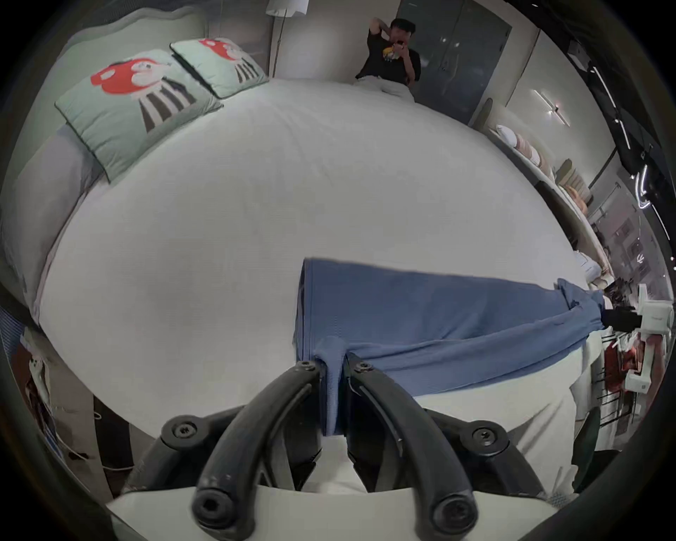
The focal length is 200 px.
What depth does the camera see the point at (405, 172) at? Around 32.0 cm
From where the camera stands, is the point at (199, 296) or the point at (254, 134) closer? The point at (199, 296)
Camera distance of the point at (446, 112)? Around 199.0 cm
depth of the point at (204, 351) Around 13.1 cm
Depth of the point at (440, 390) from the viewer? Around 14.2 cm
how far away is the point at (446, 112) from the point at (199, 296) Around 336.8 cm
